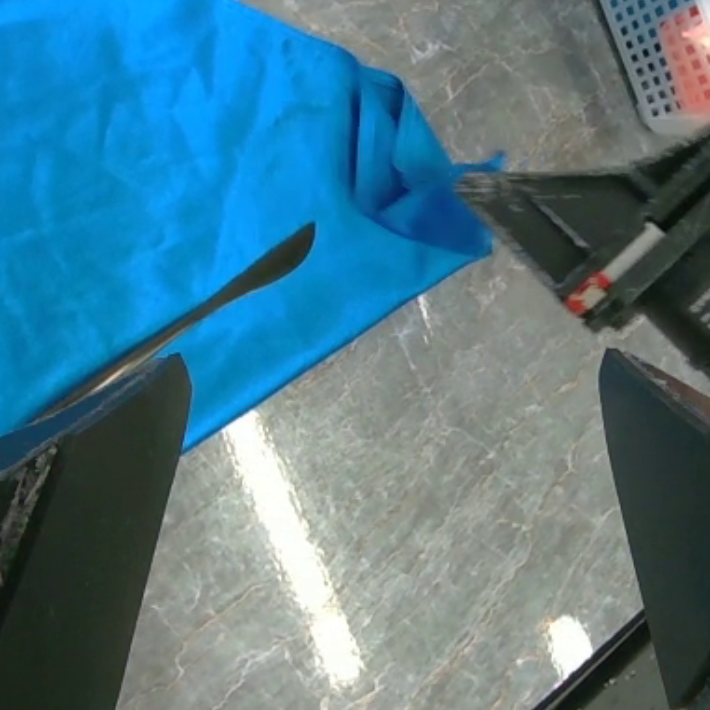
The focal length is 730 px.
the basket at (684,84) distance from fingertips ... 43 cm
